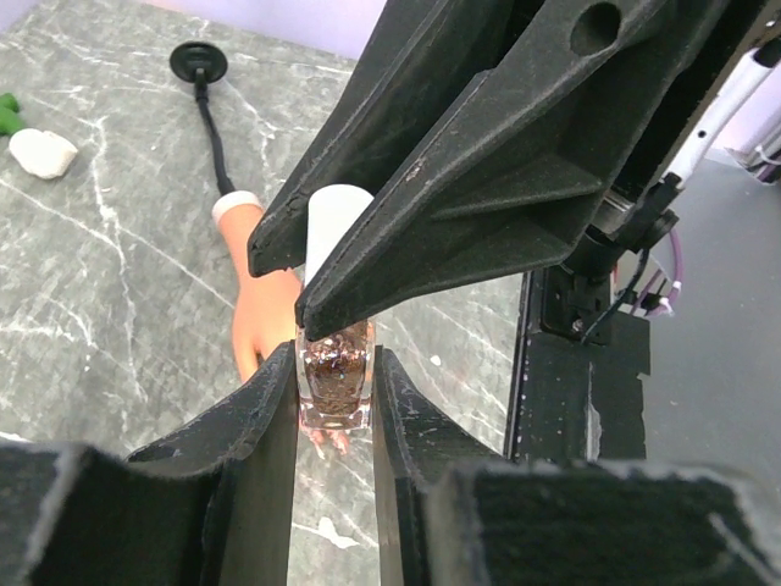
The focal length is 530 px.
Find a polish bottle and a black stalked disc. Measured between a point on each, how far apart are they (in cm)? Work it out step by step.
Polish bottle: pixel (332, 359), depth ~ 12.8 cm
Black stalked disc: pixel (197, 55), depth ~ 60.7 cm
Offset in the image plane ~ 34.7 cm
Depth offset = 60.7 - 12.8 = 47.9 cm
Straight-line distance = sqrt(offset in the image plane**2 + depth offset**2) = sqrt(34.7**2 + 47.9**2) = 59.1 cm
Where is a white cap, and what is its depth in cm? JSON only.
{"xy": [339, 202], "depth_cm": 11.4}
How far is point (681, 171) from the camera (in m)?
0.420
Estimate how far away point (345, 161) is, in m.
0.117
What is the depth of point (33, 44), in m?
0.665
